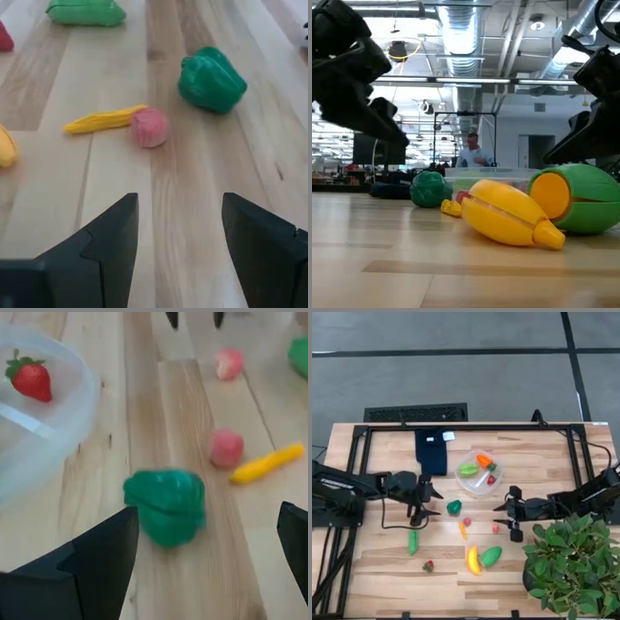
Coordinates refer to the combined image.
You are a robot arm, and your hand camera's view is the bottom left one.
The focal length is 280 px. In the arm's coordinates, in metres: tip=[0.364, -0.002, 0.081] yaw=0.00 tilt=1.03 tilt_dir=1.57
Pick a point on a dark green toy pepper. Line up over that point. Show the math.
Dark green toy pepper: pixel (164, 504)
Spot straight below the gripper: (199, 581)
Error right in the image ≈ -0.020 m
Error up in the image ≈ 0.031 m
Image right, in the arm's axes = (cos(yaw), sin(yaw)) = (cos(0.00), sin(0.00)) = (1.000, 0.000)
Image up, in the arm's axes = (-sin(yaw), cos(yaw)) = (0.000, 1.000)
Move = error right · image right + error up · image up = -0.020 · (1.000, 0.000) + 0.031 · (0.000, 1.000) = (-0.020, 0.031) m
Target = tip + move = (0.364, -0.002) + (-0.020, 0.031) = (0.344, 0.029) m
Length of the move = √((-0.020)² + 0.031²) = 0.037 m
Lined up before the move (within 0.02 m)? 0.037 ≥ 0.02, so no
